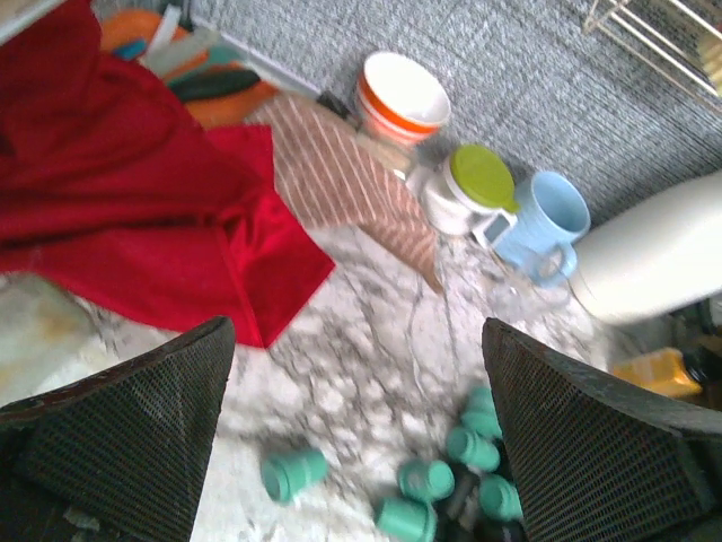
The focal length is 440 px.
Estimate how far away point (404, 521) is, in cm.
34.2
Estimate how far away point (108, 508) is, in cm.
7.7
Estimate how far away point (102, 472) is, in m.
0.07
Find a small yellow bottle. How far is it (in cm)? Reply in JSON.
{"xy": [668, 372], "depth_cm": 48.9}
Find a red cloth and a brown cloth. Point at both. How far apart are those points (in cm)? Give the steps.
Red cloth: pixel (153, 215), depth ~ 36.1 cm
Brown cloth: pixel (332, 183), depth ~ 44.7 cm
Gap across the image ~ 14.7 cm
Depth gap = 44.7 - 36.1 = 8.6 cm
Total distance = sqrt(gap across the image**2 + depth gap**2) = sqrt(14.7**2 + 8.6**2) = 17.0 cm
